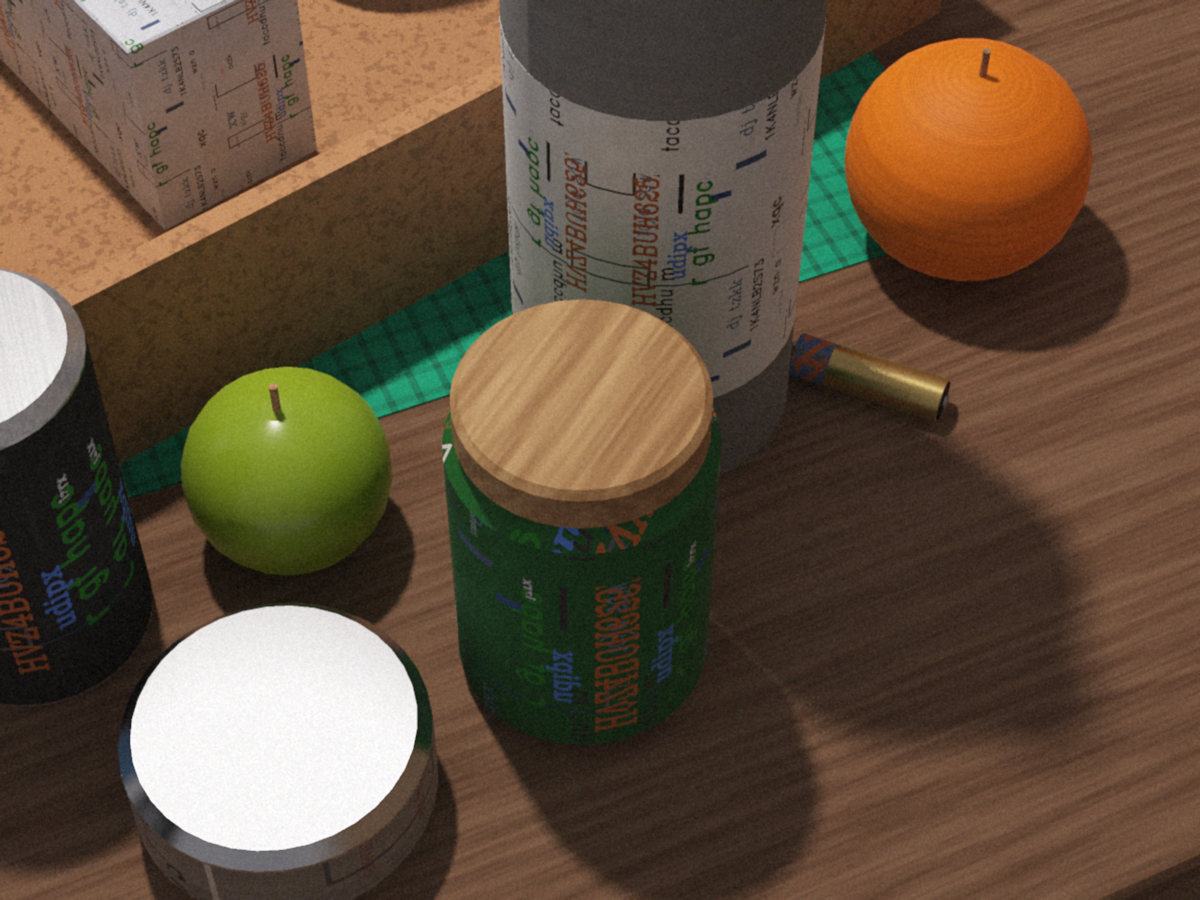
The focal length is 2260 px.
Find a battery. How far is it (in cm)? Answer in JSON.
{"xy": [869, 377], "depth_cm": 71.6}
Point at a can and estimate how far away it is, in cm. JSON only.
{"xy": [280, 756], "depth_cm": 60.3}
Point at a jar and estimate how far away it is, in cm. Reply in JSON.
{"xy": [582, 518], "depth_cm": 56.0}
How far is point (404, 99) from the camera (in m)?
0.81
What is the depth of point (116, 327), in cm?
66.7
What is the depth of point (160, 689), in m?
0.62
